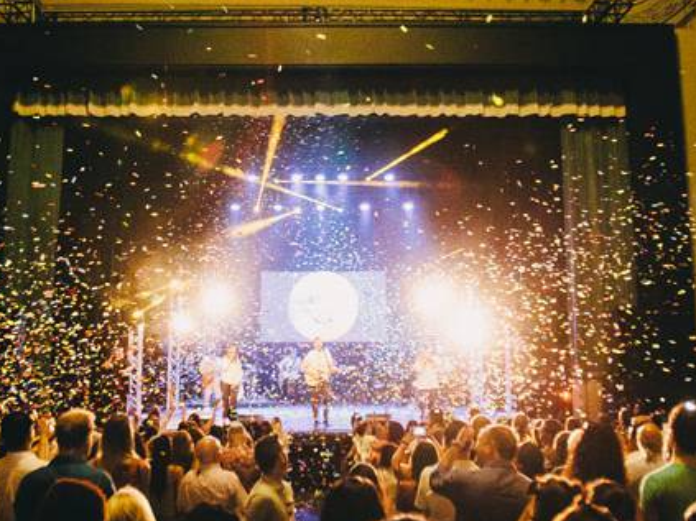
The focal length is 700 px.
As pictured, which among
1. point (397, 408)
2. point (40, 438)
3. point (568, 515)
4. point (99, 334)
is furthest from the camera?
point (397, 408)

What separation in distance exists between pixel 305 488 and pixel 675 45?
1059cm

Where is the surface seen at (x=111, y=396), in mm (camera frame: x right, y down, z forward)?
(-4571, 2636, 12955)

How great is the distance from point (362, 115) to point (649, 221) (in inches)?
225

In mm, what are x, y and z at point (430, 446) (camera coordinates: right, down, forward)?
(615, 1433, 5280)

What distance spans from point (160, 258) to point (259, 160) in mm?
3245

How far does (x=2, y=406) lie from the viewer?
35.3ft

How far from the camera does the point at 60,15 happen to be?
1508 cm

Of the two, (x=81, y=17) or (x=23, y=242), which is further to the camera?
(x=81, y=17)

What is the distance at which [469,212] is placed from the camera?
16.5 meters

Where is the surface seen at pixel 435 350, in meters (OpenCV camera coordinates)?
(2.13, 2.30, 17.42)

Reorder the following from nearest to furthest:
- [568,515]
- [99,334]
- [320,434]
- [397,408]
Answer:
[568,515], [320,434], [99,334], [397,408]

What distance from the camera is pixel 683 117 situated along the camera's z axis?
44.8 feet

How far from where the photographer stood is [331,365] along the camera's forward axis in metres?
16.8

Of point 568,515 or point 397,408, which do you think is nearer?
point 568,515

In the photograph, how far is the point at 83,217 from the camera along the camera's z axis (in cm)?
1374

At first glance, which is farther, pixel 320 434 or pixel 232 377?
pixel 232 377

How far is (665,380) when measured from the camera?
40.8 ft

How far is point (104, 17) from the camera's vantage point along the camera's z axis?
15.2 meters

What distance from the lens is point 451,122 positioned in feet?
48.0

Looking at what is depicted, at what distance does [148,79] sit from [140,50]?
1.98 ft

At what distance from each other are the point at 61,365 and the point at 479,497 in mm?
10737

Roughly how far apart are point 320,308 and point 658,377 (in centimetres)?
884
